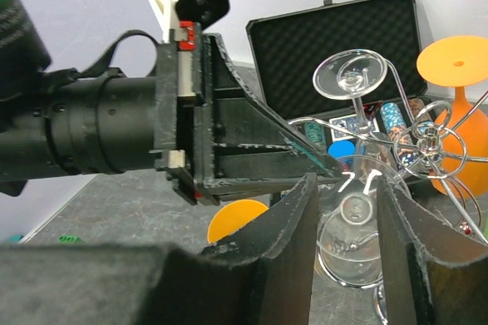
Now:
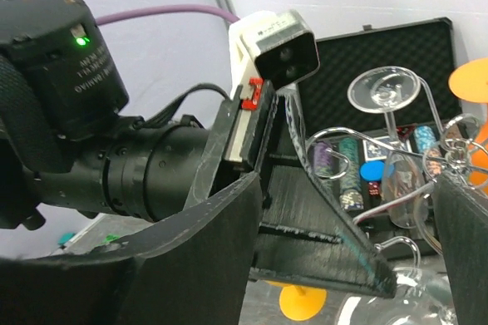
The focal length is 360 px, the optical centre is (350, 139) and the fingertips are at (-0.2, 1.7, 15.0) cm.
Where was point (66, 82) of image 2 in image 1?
out of view
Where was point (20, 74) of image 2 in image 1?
out of view
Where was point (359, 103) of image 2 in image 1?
[326, 90]
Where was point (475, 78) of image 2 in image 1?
[442, 59]
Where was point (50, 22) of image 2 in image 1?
out of view
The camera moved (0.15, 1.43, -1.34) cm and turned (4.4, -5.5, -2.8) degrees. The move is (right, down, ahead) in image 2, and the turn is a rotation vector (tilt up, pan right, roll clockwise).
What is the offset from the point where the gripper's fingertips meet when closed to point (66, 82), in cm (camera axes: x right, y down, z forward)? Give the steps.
In image 1: out of view, so can't triangulate
Estimated depth ≈ 15.8 cm
Right of the camera = (x − centre x) × depth / focal length = (66 − 350) × 15.8 / 360 = -12.5 cm
Down from the camera = (y − centre y) × depth / focal length = (82 − 139) × 15.8 / 360 = -2.5 cm
Offset = (right, down, depth) − fingertips = (-12.5, -2.5, 15.8) − (-0.2, 1.7, 15.0) = (-12.3, -4.2, 0.8) cm
Would the fingertips close on that exact spot? no
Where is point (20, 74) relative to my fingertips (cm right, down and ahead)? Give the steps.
In image 1: out of view, so can't triangulate
Estimated depth ≈ 14.7 cm
Right of the camera = (x − centre x) × depth / focal length = (20 − 350) × 14.7 / 360 = -13.5 cm
Down from the camera = (y − centre y) × depth / focal length = (74 − 139) × 14.7 / 360 = -2.7 cm
Offset = (right, down, depth) − fingertips = (-13.5, -2.7, 14.7) − (-0.2, 1.7, 15.0) = (-13.3, -4.4, -0.3) cm
Would the fingertips close on that exact spot? no
